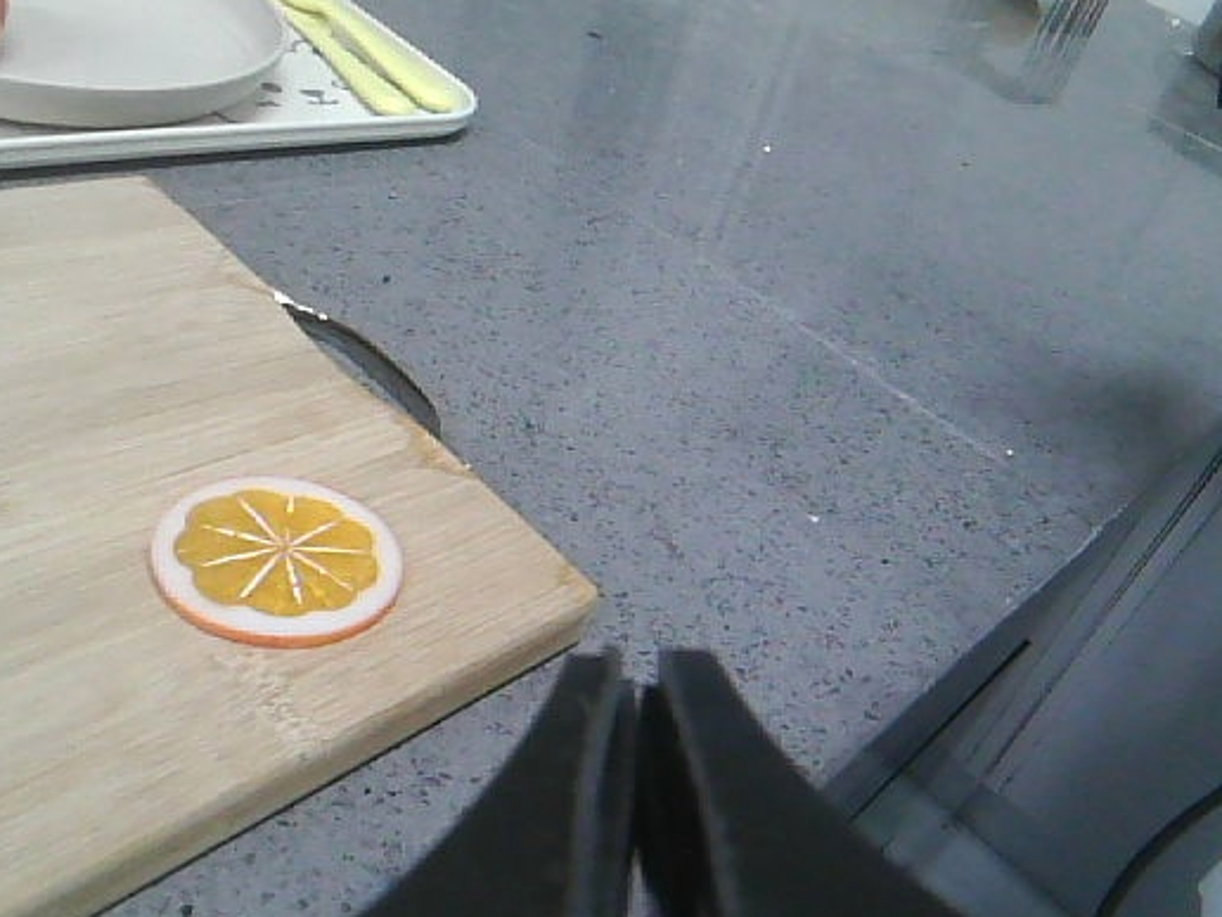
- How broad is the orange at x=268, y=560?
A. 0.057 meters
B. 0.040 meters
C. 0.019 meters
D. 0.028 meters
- A
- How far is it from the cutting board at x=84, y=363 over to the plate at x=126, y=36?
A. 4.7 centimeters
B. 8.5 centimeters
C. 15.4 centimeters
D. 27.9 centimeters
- D
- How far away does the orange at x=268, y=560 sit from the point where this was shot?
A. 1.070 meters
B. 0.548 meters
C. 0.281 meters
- C
